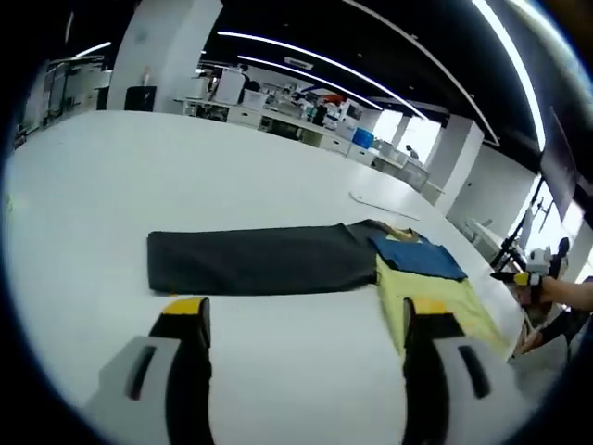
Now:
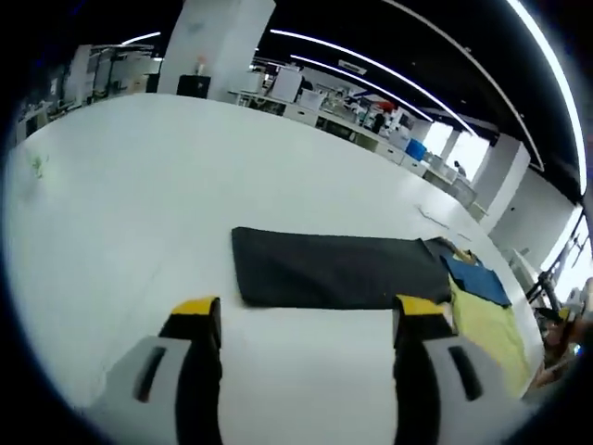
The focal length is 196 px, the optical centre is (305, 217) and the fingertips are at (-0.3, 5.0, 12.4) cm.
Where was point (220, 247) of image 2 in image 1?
[140, 251]
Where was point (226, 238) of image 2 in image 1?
[143, 243]
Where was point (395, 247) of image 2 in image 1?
[311, 235]
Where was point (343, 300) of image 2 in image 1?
[256, 288]
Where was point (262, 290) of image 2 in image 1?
[169, 284]
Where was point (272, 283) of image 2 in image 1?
[184, 278]
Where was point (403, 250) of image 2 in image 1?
[321, 237]
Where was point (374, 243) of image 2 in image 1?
[289, 232]
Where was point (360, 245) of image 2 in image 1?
[275, 235]
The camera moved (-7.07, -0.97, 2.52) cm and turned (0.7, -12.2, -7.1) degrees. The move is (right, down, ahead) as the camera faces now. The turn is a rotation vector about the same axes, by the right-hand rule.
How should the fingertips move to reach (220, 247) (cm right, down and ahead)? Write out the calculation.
Same point in image 1: (140, 251)
Lens distortion: too large to triangulate
Estimated depth ≈ 17.7 cm
Right of the camera ≈ -8.2 cm
Down from the camera ≈ 2.9 cm
From the fingertips = (right, down, depth) - fingertips = (-8.2, 2.9, 17.7) - (-0.3, 5.0, 12.4) = (-7.9, -2.1, 5.3) cm
Between the fingers? no
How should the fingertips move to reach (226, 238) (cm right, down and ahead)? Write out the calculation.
Same point in image 1: (143, 243)
Lens distortion: too large to triangulate
Estimated depth ≈ 18.8 cm
Right of the camera ≈ -8.1 cm
Down from the camera ≈ 2.2 cm
From the fingertips = (right, down, depth) - fingertips = (-8.1, 2.2, 18.8) - (-0.3, 5.0, 12.4) = (-7.8, -2.8, 6.4) cm
Between the fingers? no
